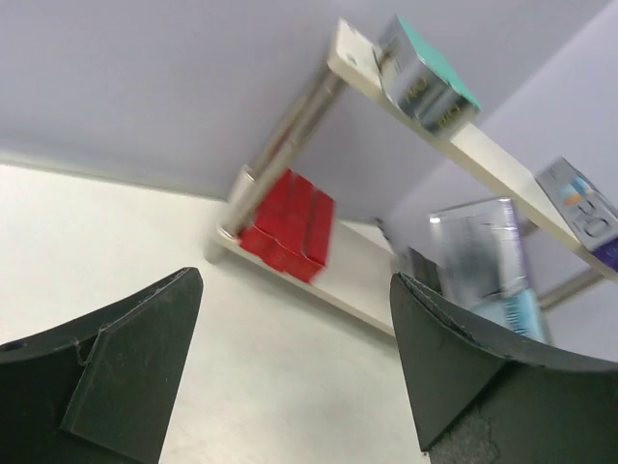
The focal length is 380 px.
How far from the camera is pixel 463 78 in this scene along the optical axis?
71.0 cm

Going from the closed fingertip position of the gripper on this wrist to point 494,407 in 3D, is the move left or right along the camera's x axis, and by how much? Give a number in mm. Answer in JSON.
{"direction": "right", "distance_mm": 39}

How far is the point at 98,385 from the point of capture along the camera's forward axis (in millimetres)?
79

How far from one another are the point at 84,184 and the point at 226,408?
0.363 meters

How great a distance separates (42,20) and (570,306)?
0.898 meters

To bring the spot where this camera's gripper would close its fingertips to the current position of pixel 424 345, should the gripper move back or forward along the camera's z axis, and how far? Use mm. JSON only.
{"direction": "back", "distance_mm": 42}

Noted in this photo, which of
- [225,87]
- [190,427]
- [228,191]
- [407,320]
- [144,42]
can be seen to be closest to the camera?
[407,320]

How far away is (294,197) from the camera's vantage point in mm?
607

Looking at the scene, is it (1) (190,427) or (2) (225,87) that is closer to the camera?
(1) (190,427)

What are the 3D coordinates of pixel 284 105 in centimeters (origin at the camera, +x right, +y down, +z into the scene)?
(-3.7, -21.2, 61.6)

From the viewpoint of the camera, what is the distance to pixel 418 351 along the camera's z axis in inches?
4.44

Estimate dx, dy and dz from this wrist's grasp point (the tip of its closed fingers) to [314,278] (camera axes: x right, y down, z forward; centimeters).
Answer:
(1.6, 4.8, 43.8)

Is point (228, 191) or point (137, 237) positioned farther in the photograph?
point (228, 191)

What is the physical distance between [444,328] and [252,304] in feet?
1.638

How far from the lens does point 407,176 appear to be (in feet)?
2.948

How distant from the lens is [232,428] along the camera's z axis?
1.427 feet

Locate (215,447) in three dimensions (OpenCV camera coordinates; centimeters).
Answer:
(-10.0, 23.1, 41.3)

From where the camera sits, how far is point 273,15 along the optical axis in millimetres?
497

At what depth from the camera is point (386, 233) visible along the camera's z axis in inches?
39.45

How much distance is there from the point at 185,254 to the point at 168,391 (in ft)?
1.510

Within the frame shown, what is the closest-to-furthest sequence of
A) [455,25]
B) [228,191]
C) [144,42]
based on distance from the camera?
1. [144,42]
2. [455,25]
3. [228,191]

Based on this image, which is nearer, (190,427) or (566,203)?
(190,427)

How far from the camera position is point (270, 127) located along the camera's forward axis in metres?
0.640

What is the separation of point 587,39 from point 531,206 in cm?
48.9

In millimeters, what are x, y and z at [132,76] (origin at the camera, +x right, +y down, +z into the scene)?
(-229, -210, 495)

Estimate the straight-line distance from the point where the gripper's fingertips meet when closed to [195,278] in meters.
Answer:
0.038
